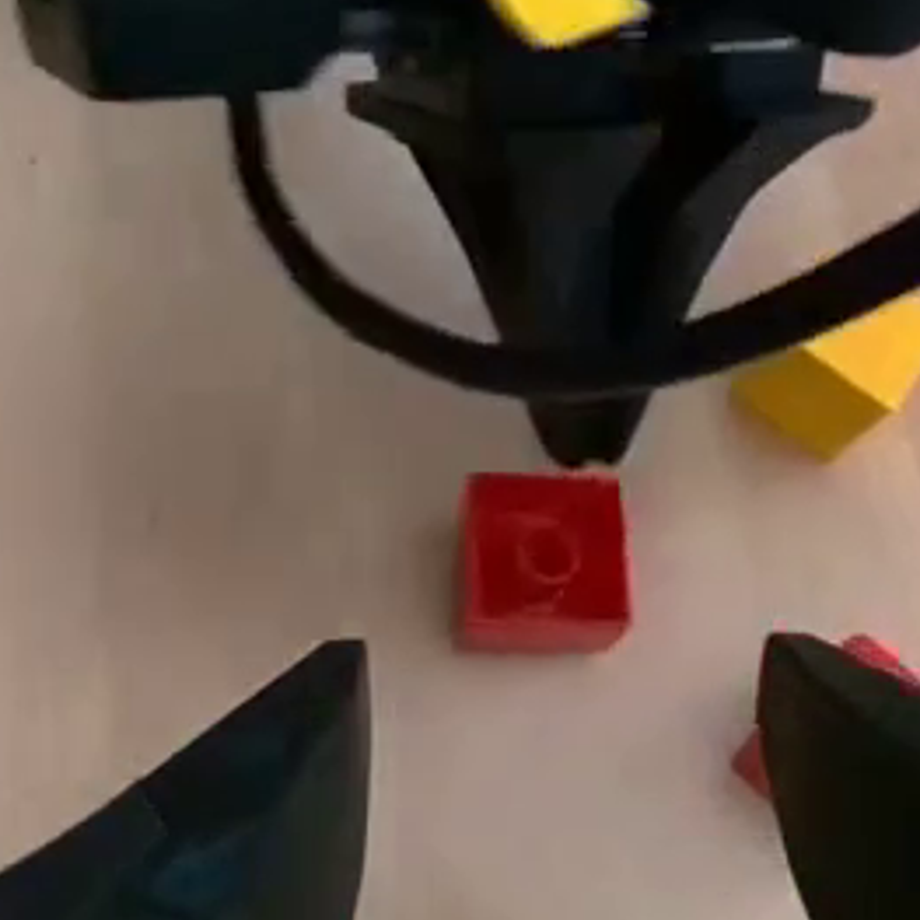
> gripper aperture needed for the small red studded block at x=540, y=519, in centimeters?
3.3 centimeters
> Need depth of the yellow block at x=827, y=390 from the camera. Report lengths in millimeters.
249 millimeters
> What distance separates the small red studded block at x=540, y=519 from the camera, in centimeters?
23.0 centimeters
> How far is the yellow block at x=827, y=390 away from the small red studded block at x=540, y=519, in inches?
2.9 inches
